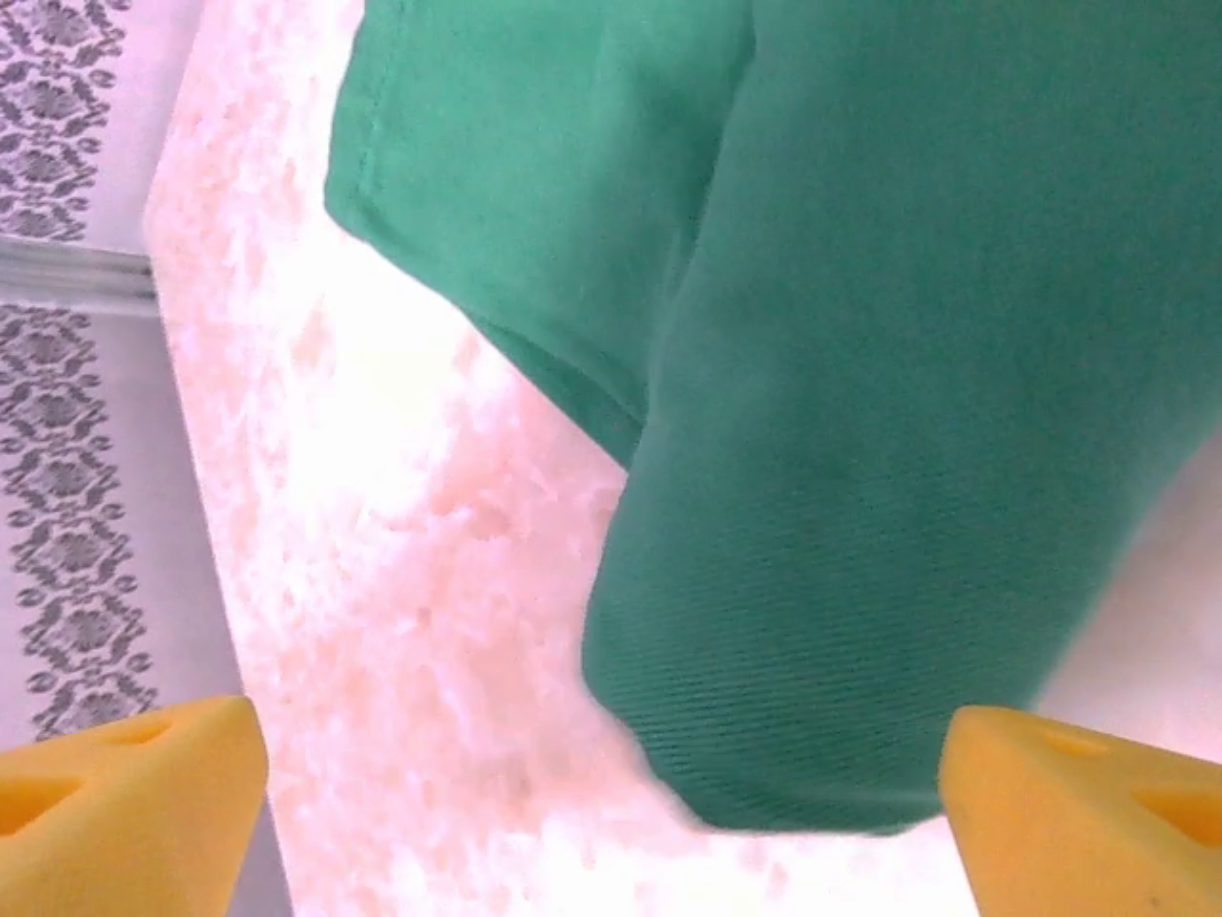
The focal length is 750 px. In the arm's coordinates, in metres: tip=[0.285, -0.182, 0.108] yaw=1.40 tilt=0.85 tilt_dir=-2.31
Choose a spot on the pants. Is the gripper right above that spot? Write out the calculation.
Pants: pixel (860, 537)
Where the gripper would land: (775, 669)
Error right in the image ~ 0.011 m
Error up in the image ~ 0.021 m
Image right, in the arm's axes = (cos(yaw), sin(yaw)) = (cos(1.40), sin(1.40)) = (0.170, 0.985)
Image up, in the arm's axes = (-sin(yaw), cos(yaw)) = (-0.985, 0.170)
Move = error right * image right + error up * image up = 0.011 * (0.170, 0.985) + 0.021 * (-0.985, 0.170) = (-0.019, 0.014) m
Target = tip + move = (0.285, -0.182) + (-0.019, 0.014) = (0.266, -0.168) m
Length of the move = sqrt((-0.019)**2 + 0.014**2) = 0.024 m
Lined up (within 0.02 m)? 0.024 >= 0.02, so no
